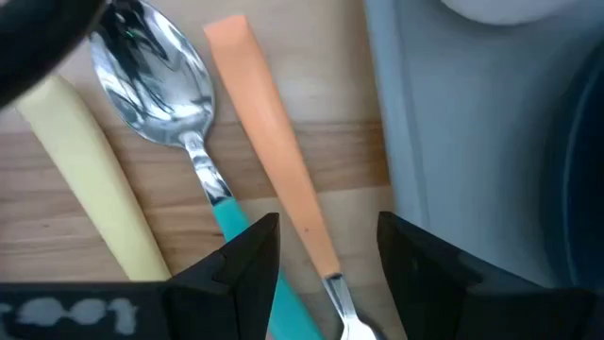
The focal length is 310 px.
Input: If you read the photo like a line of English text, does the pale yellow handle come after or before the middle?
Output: before
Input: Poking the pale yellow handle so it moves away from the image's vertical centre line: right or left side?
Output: right
